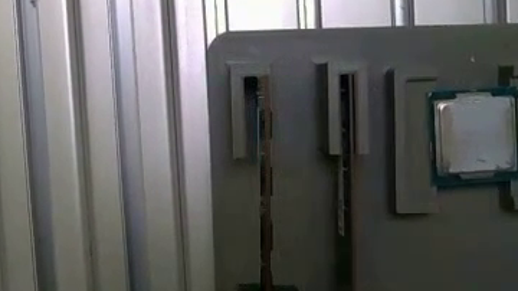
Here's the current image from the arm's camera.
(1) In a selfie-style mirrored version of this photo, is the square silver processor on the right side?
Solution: no
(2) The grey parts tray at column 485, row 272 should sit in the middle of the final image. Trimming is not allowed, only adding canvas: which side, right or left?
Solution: right
